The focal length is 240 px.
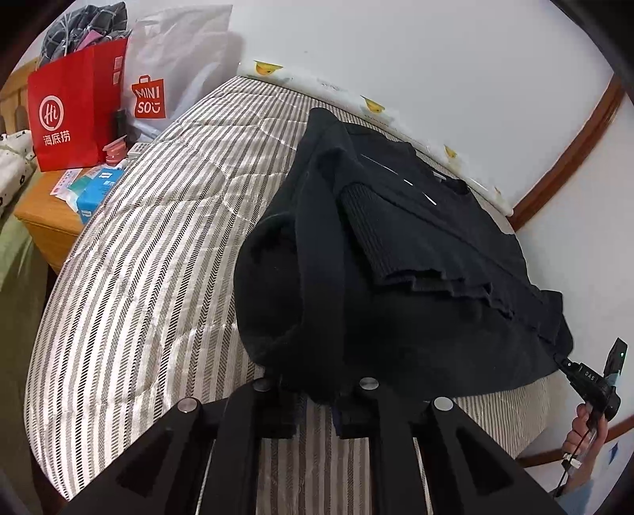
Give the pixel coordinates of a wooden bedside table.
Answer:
[43,214]

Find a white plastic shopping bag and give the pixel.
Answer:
(170, 75)

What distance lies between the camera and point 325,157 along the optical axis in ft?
0.45

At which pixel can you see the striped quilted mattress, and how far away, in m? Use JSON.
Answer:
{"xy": [158, 246], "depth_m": 0.137}

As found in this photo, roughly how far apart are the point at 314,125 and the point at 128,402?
31.2 centimetres

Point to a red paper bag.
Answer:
(71, 115)

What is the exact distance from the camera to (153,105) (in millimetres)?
310

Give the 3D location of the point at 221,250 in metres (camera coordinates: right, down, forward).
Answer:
(-0.062, -0.016, 0.155)

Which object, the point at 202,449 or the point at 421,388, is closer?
the point at 202,449

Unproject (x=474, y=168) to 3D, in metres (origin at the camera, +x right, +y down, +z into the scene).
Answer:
(0.477, -0.314, 0.557)

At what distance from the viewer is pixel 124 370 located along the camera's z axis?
0.304 ft

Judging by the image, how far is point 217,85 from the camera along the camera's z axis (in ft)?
1.18

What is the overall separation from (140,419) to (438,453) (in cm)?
13.0

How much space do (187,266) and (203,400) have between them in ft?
0.27

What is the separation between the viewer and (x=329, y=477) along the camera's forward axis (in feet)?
0.34

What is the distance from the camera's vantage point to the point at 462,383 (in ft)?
0.55

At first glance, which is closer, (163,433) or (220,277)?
(163,433)

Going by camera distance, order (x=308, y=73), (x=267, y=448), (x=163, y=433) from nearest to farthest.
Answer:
(x=163, y=433), (x=267, y=448), (x=308, y=73)

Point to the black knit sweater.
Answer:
(416, 277)

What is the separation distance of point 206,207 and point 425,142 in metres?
0.55

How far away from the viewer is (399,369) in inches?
5.84

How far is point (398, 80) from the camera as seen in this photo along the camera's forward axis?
0.40m
